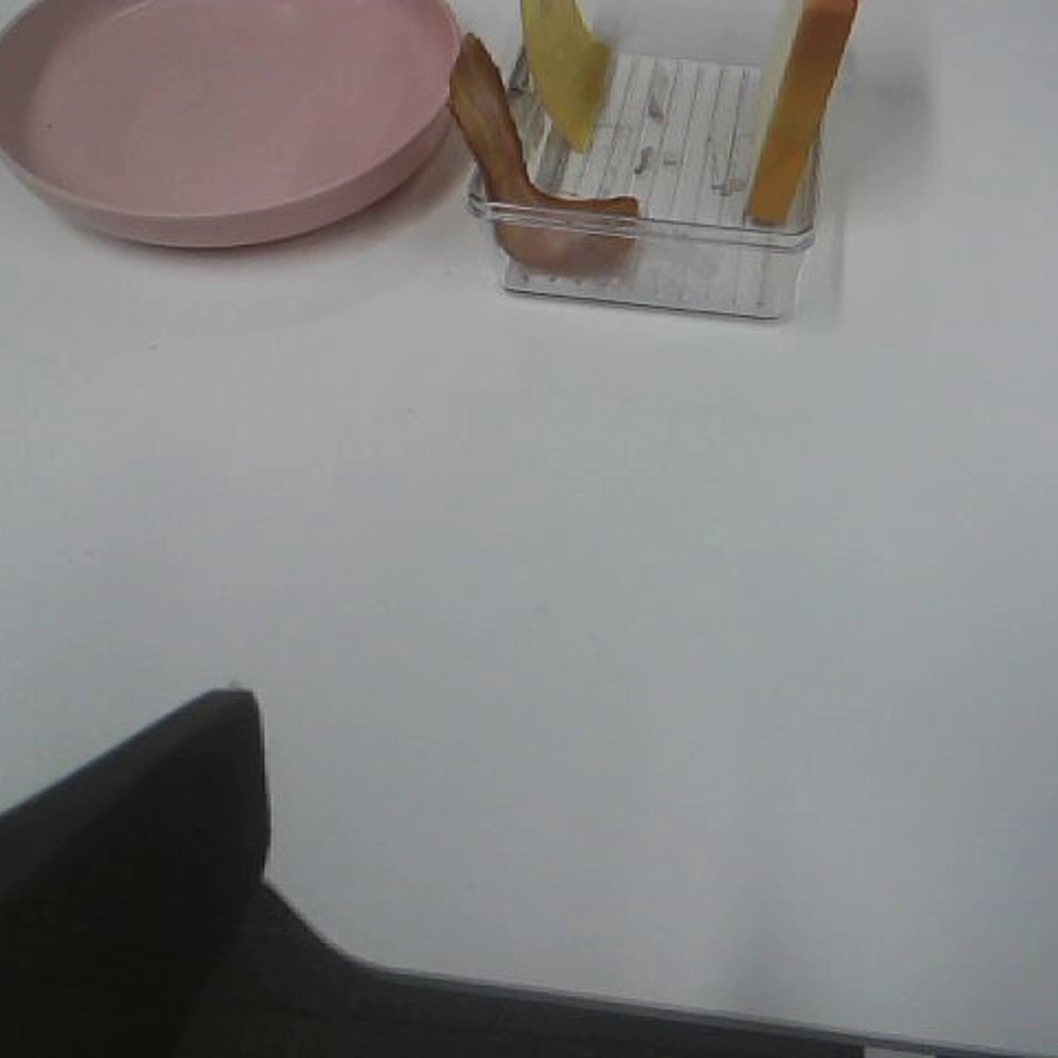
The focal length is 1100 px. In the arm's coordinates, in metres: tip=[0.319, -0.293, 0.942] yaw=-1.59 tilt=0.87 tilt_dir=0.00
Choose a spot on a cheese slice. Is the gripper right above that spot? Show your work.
Cheese slice: pixel (810, 38)
Going straight down, the gripper lands at: (691, 976)
Gap right in the image ≈ 0.047 m
Gap up in the image ≈ 0.309 m
Image right, in the arm's axes = (cos(yaw), sin(yaw)) = (cos(-1.59), sin(-1.59)) = (-0.019, -1.000)
Image up, in the arm's axes = (-sin(yaw), cos(yaw)) = (1.000, -0.019)
Move = gap right × image right + gap up × image up = 0.047 × (-0.019, -1.000) + 0.309 × (1.000, -0.019) = (0.308, -0.053) m
Target = tip + move = (0.319, -0.293) + (0.308, -0.053) = (0.627, -0.346) m
Distance to move = √(0.308² + (-0.053)²) = 0.313 m
Lined up (within 0.02 m)? 0.313 ≥ 0.02, so no
